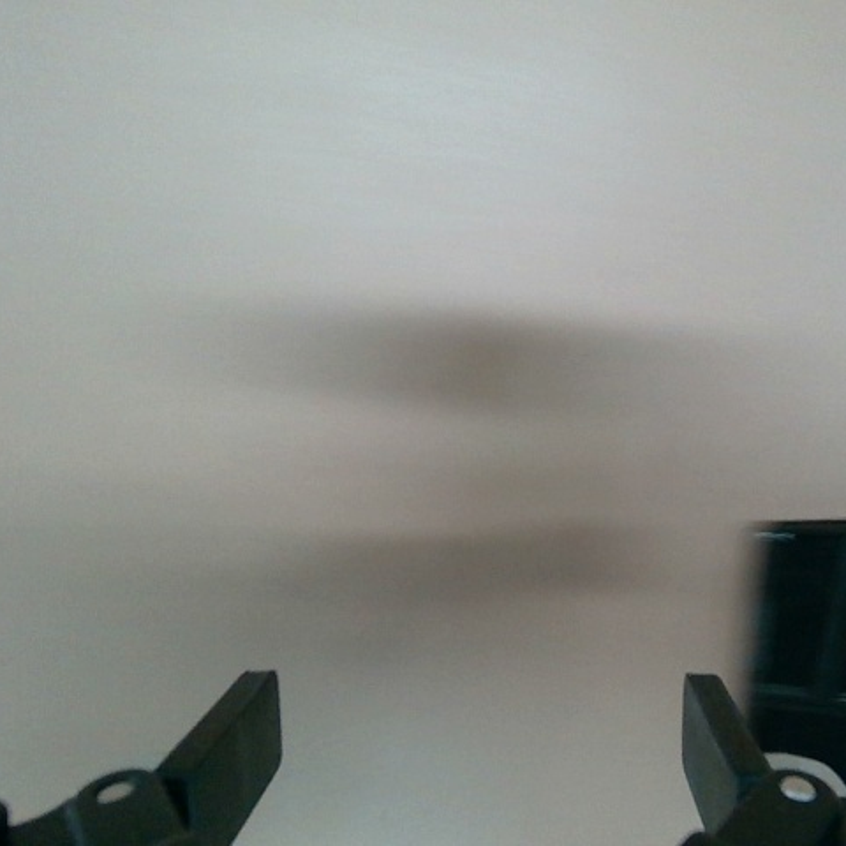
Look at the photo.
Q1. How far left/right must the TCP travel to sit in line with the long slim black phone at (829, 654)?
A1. Right by 12.6 cm.

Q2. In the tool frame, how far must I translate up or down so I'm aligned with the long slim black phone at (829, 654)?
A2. Down by 3.2 cm.

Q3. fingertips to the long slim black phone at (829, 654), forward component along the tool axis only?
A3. Approximately 9.3 cm.

